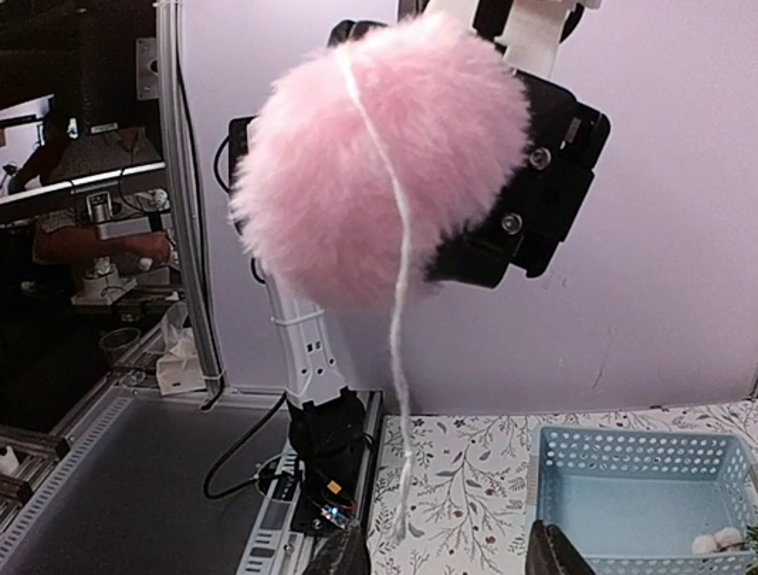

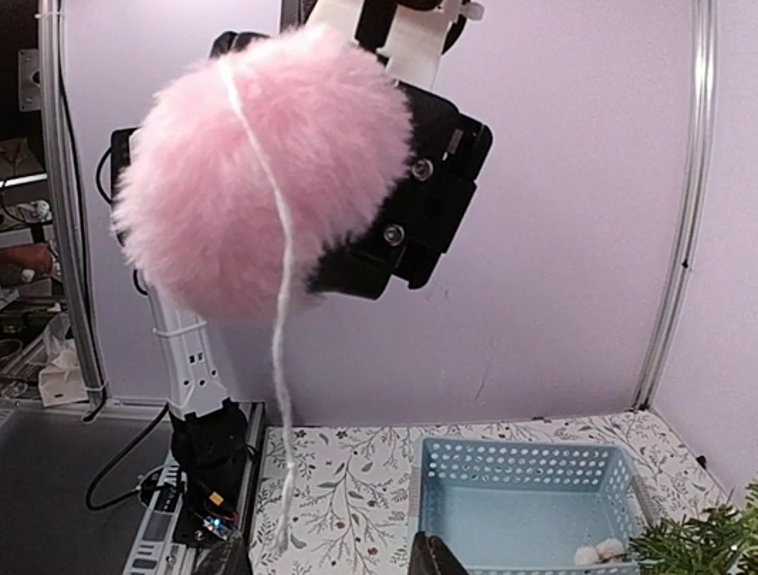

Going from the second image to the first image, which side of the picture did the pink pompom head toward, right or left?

right

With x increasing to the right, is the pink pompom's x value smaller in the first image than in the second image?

no

